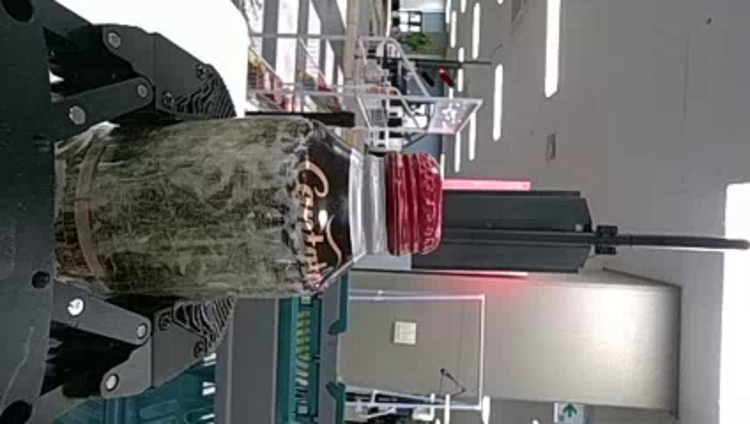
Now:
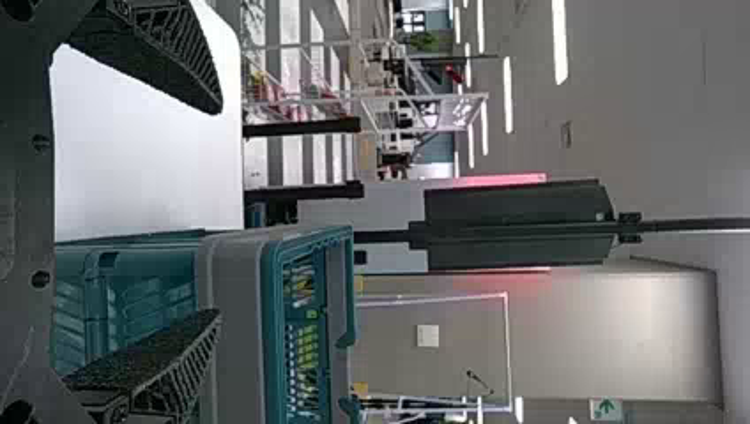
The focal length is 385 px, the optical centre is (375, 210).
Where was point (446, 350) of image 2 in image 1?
[421, 347]
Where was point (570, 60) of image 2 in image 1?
[560, 75]
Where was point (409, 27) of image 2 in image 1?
[405, 26]
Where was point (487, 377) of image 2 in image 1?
[459, 375]
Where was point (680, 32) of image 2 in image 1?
[665, 57]
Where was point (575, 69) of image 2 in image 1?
[565, 84]
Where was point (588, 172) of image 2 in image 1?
[568, 184]
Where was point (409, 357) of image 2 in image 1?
[386, 352]
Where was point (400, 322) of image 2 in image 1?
[379, 317]
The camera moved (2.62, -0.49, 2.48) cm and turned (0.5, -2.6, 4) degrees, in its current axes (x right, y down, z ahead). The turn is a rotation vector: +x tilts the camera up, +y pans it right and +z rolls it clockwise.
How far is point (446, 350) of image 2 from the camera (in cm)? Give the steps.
In image 1: (421, 347)
Lens distortion: small
Corrected for the turn = (421, 347) rotated by (-0.5, 2.6, -4) degrees = (449, 348)
Shift in x = 449 - 446 = 3 px, too small to triangulate
Depth: about 224.3 cm
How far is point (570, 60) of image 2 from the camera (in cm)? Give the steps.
In image 1: (560, 75)
Lens distortion: small
Corrected for the turn = (560, 75) rotated by (-0.5, 2.6, -4) degrees = (571, 62)
Shift in y = 62 - 60 = 2 px, too small to triangulate
Depth: about 389.9 cm
